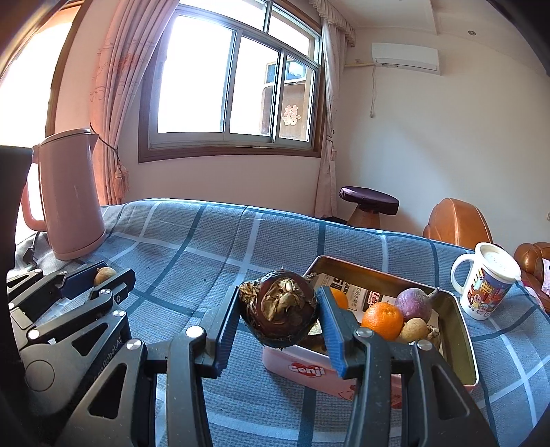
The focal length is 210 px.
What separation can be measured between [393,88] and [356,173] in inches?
45.83

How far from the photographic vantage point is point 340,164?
7.751 ft

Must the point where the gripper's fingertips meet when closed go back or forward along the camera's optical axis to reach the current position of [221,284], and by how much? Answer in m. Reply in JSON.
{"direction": "forward", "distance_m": 0.138}

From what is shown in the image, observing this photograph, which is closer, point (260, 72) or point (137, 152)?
point (137, 152)

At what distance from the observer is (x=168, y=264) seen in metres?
0.281

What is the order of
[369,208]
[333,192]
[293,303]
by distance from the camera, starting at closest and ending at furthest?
1. [293,303]
2. [369,208]
3. [333,192]

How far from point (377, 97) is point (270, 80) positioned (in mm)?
1284

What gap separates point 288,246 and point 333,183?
2.129 meters

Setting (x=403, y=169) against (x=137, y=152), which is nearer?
(x=137, y=152)

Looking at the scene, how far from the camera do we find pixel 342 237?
31.8 cm

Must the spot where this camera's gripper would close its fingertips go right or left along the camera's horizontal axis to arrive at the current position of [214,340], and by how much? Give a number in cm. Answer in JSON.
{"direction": "left", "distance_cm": 2.5}

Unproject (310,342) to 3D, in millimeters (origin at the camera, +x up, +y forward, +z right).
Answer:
(-88, 160, 28)

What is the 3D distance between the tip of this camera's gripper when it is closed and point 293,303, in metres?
0.031

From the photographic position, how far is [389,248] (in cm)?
30.3

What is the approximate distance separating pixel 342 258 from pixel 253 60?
1724 millimetres

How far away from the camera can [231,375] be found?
0.493 ft

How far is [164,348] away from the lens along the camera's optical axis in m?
0.068

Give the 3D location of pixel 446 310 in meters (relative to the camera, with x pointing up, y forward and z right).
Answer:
(-0.098, 0.201, 0.226)

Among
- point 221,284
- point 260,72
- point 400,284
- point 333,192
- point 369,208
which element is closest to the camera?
point 400,284

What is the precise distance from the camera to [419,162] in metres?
1.801

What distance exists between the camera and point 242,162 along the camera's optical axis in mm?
1441

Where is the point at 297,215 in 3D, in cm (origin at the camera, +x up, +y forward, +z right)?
(3.6, 35.0, 3.3)

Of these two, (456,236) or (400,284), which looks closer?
(400,284)

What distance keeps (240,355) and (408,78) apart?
2730 millimetres

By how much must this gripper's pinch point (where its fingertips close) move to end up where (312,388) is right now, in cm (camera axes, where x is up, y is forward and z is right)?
(-9.0, 1.4, 2.9)

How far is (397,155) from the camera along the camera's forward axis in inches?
76.15
